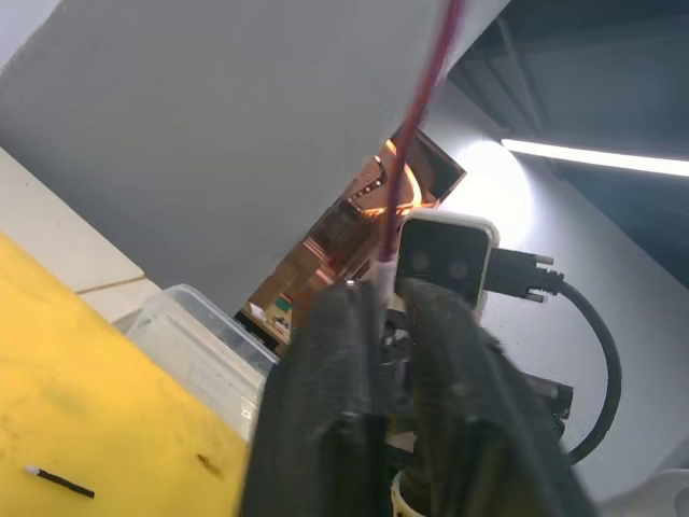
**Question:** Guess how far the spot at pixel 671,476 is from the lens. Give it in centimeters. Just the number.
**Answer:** 28.8

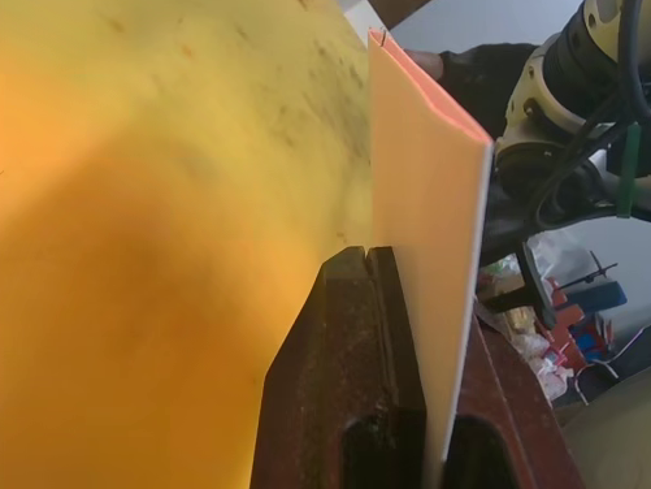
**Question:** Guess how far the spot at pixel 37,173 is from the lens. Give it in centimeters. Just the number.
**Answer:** 11.4

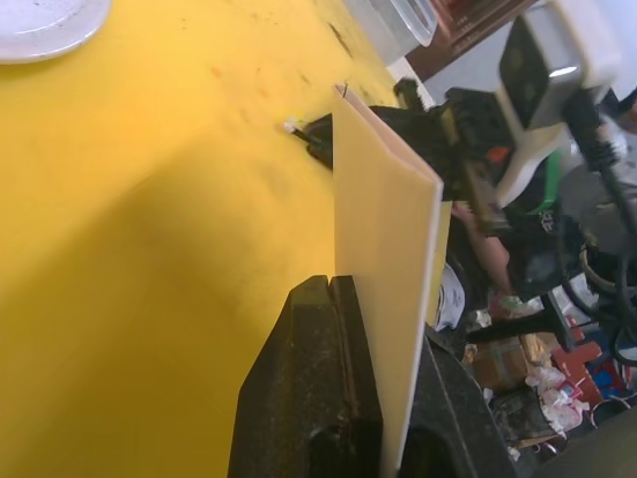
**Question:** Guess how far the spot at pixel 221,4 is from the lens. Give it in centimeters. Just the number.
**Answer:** 22.1

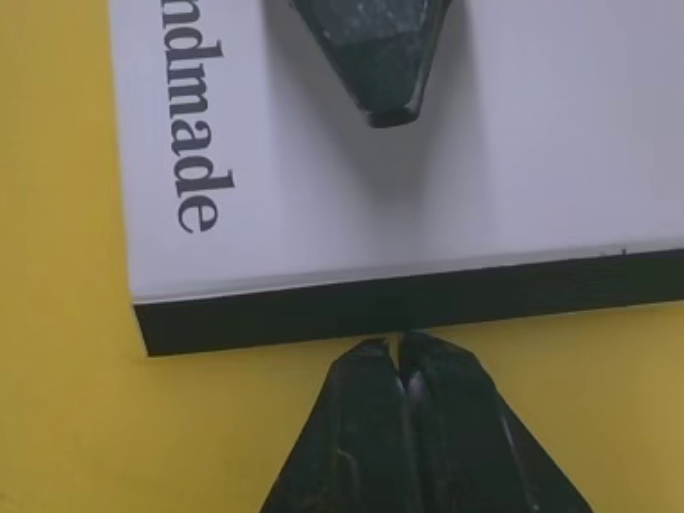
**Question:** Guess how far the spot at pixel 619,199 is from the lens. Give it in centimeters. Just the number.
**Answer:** 9.7

